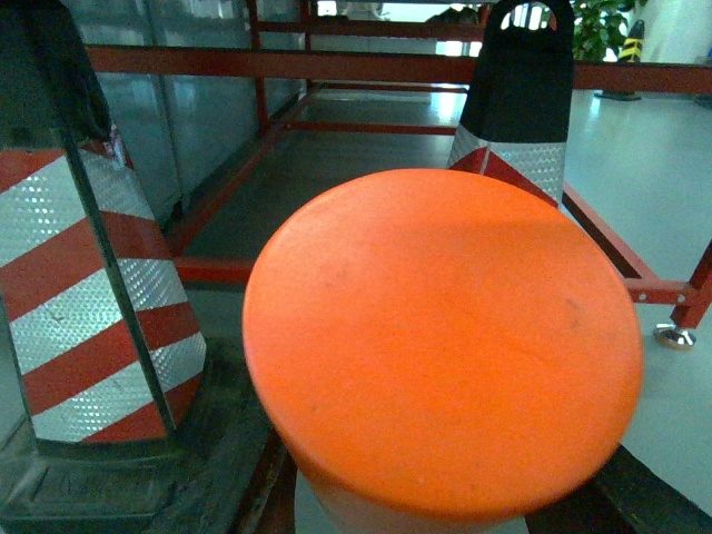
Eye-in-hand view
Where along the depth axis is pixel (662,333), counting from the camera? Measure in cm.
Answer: 102.1
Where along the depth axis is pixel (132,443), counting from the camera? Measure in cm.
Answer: 62.5
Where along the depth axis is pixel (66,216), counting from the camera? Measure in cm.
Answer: 48.3
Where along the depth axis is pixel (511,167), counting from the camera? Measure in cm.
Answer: 51.8
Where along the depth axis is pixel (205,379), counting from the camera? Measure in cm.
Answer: 77.2
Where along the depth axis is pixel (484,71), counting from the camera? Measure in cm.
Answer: 51.2
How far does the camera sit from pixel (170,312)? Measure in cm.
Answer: 64.4
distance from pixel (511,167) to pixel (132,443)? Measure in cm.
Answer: 62.0
